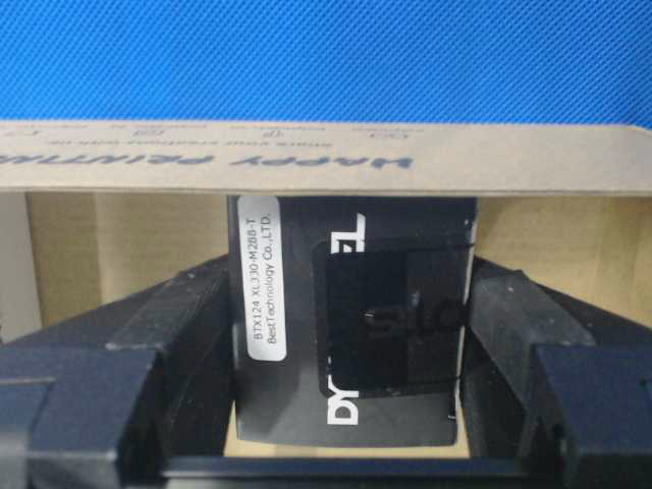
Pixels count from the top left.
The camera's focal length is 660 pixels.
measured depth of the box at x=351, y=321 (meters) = 0.13
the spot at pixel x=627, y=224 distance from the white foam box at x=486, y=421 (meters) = No white foam box visible
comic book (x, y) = No comic book visible
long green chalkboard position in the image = Not in view
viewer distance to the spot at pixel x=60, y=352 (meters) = 0.09
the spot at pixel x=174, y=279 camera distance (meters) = 0.13
